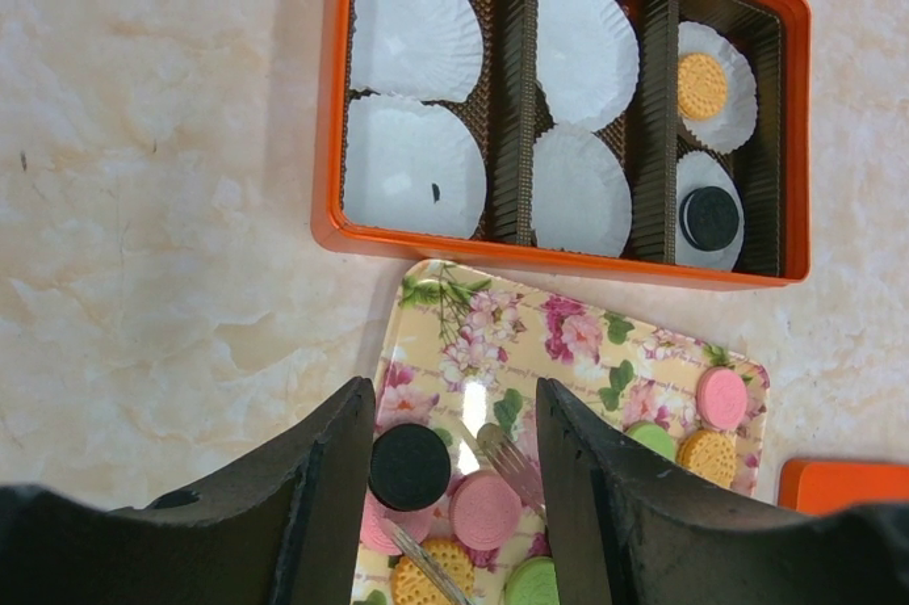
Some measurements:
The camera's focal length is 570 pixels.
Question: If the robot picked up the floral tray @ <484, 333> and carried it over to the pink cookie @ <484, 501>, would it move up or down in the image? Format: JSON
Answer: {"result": "down"}

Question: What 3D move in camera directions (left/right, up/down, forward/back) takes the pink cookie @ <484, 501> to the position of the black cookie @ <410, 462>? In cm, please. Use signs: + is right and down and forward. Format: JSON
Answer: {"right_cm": -4.1, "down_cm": -2.9, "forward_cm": -2.3}

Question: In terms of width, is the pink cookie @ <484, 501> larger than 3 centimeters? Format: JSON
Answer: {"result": true}

